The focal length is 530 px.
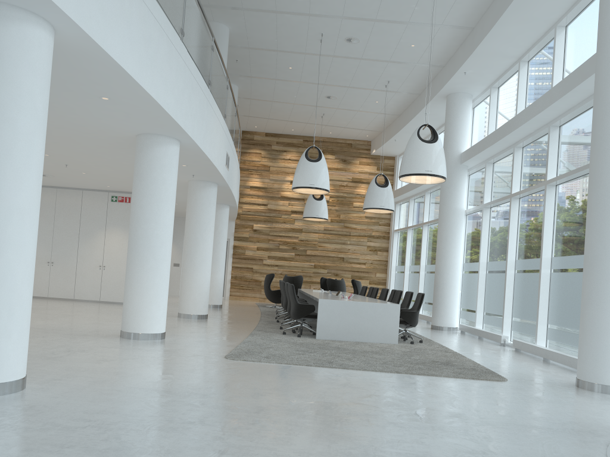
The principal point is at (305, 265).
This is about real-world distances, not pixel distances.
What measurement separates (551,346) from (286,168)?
13.7m

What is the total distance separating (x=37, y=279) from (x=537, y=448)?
45.8 feet

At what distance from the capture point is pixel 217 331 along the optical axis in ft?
32.0

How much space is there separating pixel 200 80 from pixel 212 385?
521cm

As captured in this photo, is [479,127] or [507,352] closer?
[507,352]

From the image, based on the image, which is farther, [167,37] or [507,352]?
[507,352]

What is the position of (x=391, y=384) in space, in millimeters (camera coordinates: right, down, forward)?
(950, 1322, 5832)

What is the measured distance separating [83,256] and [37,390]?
35.4 ft

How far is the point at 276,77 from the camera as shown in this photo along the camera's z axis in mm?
14985

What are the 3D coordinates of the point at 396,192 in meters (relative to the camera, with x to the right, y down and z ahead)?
(3.38, -2.69, 19.54)

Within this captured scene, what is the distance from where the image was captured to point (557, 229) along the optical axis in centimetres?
949

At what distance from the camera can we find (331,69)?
14106 mm

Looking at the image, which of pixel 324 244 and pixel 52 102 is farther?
pixel 324 244

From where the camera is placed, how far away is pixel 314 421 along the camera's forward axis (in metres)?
4.12

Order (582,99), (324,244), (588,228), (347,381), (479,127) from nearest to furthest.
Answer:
(347,381), (588,228), (582,99), (479,127), (324,244)

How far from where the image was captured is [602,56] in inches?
257

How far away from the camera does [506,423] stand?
448 centimetres

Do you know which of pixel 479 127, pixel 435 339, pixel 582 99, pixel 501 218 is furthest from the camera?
pixel 479 127

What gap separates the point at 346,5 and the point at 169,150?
534 centimetres

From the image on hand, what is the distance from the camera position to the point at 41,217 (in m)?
14.5

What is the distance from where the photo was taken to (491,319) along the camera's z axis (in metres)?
12.3

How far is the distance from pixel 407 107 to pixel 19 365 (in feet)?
48.4

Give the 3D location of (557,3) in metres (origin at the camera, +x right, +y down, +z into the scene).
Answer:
(4.36, -4.53, 9.12)
